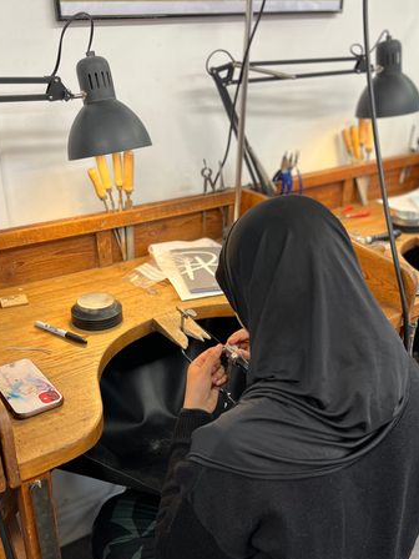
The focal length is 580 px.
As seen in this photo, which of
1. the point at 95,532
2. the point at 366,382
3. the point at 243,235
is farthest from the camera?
the point at 95,532

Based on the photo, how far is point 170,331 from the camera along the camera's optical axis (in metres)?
1.24

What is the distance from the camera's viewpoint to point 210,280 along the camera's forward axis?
1.42m

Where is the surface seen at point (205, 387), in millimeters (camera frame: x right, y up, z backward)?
(-8, -198, -1049)

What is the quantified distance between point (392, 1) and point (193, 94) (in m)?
0.83

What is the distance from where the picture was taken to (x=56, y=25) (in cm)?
137

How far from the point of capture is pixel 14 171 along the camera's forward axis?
1.42 metres

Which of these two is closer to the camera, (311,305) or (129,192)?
(311,305)

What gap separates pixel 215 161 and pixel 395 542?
121 centimetres

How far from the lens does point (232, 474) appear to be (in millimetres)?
715

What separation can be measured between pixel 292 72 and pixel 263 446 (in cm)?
141

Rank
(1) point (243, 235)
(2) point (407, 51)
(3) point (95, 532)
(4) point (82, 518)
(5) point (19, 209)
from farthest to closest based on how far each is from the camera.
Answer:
(2) point (407, 51) → (4) point (82, 518) → (5) point (19, 209) → (3) point (95, 532) → (1) point (243, 235)

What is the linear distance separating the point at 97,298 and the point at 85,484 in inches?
29.2

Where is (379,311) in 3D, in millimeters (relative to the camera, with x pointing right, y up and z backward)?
(235, -45, -808)

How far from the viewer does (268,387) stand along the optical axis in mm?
771

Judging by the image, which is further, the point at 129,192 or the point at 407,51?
the point at 407,51

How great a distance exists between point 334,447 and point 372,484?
10cm

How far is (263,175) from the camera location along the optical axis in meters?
1.69

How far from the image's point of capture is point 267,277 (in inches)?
32.1

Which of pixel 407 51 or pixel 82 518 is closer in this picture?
pixel 82 518

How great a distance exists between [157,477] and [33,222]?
71cm

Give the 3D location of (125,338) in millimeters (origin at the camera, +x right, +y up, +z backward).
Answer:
(-181, -128, -1231)

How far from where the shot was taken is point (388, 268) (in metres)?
1.31
